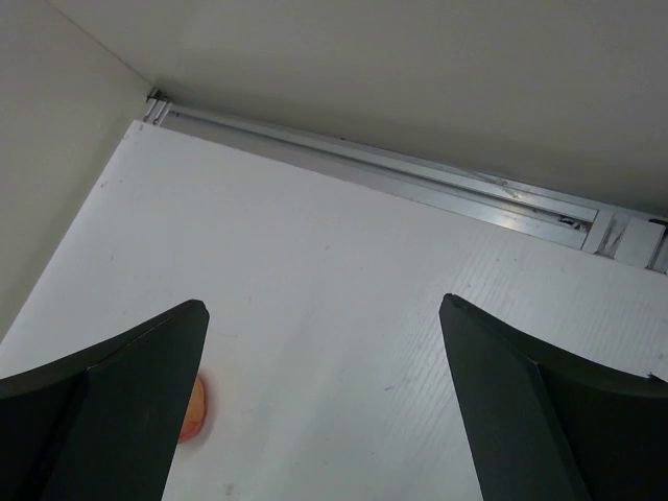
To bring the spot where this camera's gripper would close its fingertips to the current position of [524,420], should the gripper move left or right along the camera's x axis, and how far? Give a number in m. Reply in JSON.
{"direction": "right", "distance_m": 0.043}

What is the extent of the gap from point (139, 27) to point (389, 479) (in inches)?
19.58

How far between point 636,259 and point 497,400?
9.74 inches

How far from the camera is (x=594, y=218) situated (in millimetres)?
300

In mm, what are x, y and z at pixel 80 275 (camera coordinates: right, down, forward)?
(-340, 28, 542)

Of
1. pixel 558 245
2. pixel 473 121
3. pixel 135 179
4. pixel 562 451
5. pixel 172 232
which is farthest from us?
pixel 135 179

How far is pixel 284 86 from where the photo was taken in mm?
403

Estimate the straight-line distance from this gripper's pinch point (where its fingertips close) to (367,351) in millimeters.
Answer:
182

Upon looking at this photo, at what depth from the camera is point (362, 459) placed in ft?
0.961

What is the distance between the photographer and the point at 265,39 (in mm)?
339

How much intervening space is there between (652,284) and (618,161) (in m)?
0.082

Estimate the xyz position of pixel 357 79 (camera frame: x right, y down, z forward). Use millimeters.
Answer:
(18, -141, 331)

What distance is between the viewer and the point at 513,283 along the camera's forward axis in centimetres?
28.7

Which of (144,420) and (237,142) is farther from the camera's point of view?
(237,142)

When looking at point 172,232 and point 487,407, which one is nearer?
point 487,407

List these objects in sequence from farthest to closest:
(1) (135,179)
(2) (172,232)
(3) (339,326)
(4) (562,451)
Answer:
(1) (135,179)
(2) (172,232)
(3) (339,326)
(4) (562,451)

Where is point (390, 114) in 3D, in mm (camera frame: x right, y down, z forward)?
(48, -122, 357)

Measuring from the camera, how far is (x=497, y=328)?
0.105 metres

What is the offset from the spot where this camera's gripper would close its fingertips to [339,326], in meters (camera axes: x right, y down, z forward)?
(0.008, 0.040, 0.189)

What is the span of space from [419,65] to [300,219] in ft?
0.584

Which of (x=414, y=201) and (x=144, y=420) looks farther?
(x=414, y=201)

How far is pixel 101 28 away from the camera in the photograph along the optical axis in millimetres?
501

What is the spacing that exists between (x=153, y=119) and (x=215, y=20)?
31.4 cm

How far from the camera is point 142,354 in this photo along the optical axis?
101mm

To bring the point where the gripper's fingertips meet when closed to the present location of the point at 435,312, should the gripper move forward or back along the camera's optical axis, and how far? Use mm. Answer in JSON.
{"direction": "forward", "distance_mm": 156}

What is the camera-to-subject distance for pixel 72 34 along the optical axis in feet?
1.762

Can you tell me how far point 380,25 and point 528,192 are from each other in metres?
0.172
